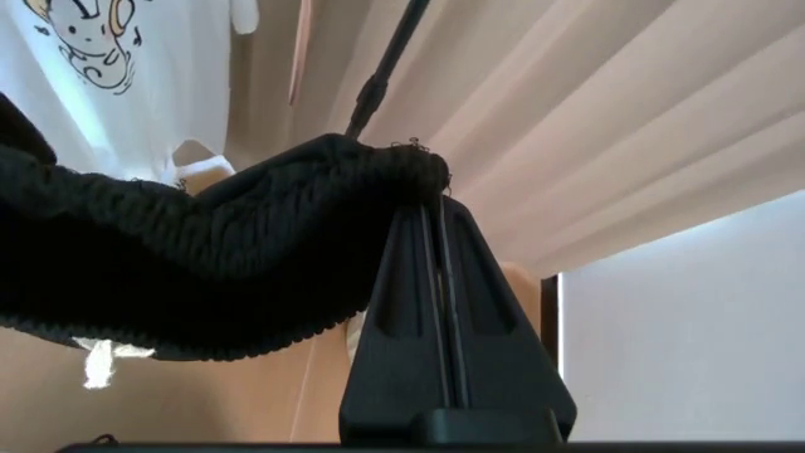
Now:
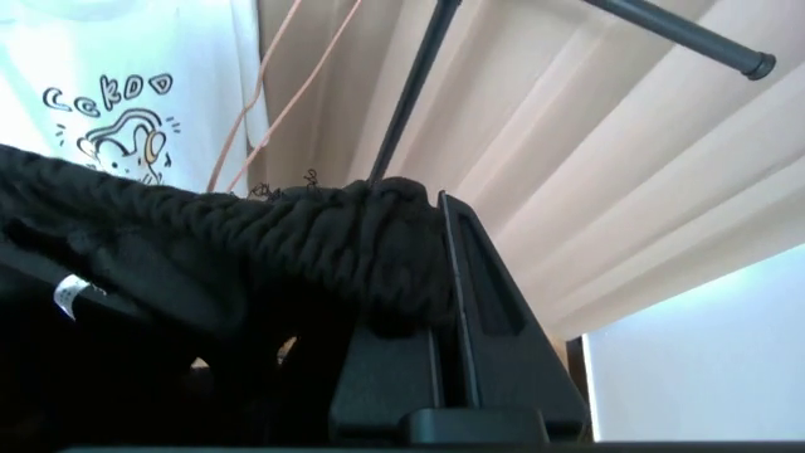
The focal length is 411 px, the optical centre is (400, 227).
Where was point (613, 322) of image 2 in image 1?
[591, 264]
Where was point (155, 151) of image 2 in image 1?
[122, 21]
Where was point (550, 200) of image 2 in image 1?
[555, 130]
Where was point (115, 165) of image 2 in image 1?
[72, 30]
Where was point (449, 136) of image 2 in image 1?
[460, 45]
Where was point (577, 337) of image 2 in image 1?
[553, 276]
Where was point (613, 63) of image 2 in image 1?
out of view
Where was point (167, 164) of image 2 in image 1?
[137, 42]
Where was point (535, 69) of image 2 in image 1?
out of view
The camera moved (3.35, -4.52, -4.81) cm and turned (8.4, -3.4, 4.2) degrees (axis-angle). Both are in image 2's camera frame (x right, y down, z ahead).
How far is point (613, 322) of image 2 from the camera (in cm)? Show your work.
In image 1: (591, 264)
Lens distortion: small
Corrected for the turn = (591, 264) rotated by (-8.4, 3.4, -4.2) degrees = (631, 312)
Parallax in x = 631 - 613 = 18 px
Pixels from centre = 631 - 400 = 231 px
Depth = (focal length * move right - pixels from centre * move ahead) / parallax = (411 * 3.35 - 231 * (-4.81)) / 18 = (1376.85 - (-1111.11)) / 18 = 2487.96 / 18 = 138.2 cm
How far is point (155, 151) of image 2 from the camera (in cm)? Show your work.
In image 1: (122, 21)
Lens distortion: small
Corrected for the turn = (122, 21) rotated by (-8.4, 3.4, -4.2) degrees = (159, 115)
Parallax in y = 115 - 151 = -36 px
Pixels from centre = 115 - 227 = -112 px
Depth = (focal length * move down - pixels from centre * move ahead) / parallax = (411 * (-4.52) - (-112) * (-4.81)) / (-36) = (-1857.72 - 538.72) / (-36) = -2396.44 / (-36) = 66.6 cm
